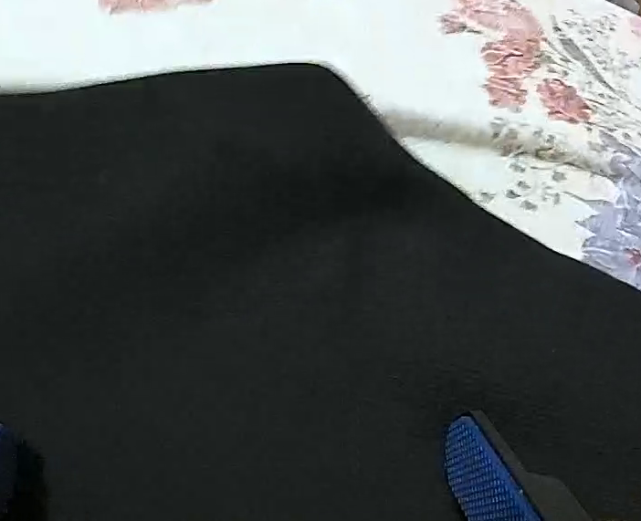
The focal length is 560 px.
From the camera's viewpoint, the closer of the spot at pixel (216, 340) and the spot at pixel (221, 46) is the spot at pixel (216, 340).
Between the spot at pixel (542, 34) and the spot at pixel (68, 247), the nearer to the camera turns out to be the spot at pixel (68, 247).
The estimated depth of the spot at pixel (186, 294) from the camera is 5.4 in.
